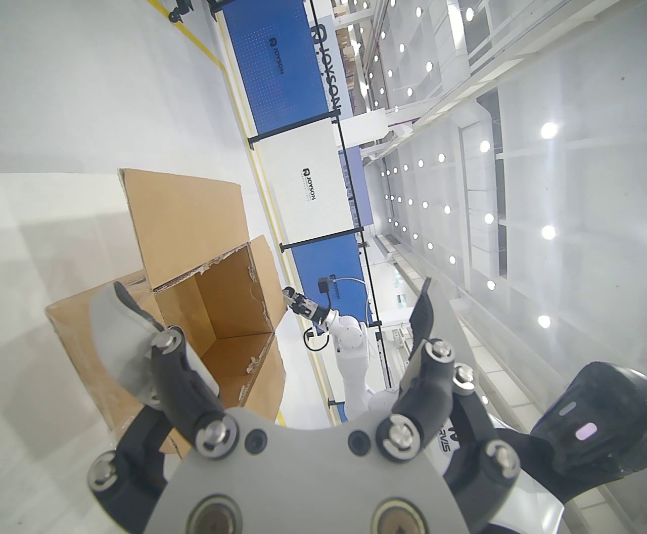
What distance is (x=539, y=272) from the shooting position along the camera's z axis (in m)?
4.29

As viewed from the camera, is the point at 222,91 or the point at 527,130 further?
the point at 527,130

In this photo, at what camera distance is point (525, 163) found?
4130 mm

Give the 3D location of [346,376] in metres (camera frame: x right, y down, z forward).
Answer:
(0.114, 0.320, 0.735)

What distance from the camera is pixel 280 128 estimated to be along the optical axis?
2.88 m

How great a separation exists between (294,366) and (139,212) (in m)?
3.09

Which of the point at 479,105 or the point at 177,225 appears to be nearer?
the point at 177,225

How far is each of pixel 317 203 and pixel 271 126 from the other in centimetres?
107.2

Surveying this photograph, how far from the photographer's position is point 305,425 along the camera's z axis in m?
2.99

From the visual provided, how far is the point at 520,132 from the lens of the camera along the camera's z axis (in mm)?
4084

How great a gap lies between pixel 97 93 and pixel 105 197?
45.83 inches

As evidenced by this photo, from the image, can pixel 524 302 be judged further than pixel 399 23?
No

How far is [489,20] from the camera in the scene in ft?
12.27

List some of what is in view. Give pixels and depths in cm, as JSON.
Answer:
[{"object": "box", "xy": [192, 237], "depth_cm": 31.4}]

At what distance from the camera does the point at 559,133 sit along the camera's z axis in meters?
3.48

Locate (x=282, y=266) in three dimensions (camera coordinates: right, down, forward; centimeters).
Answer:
(-36.9, -7.2, 339.5)

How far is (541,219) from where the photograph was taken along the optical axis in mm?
4056

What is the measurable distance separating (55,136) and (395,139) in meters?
7.14
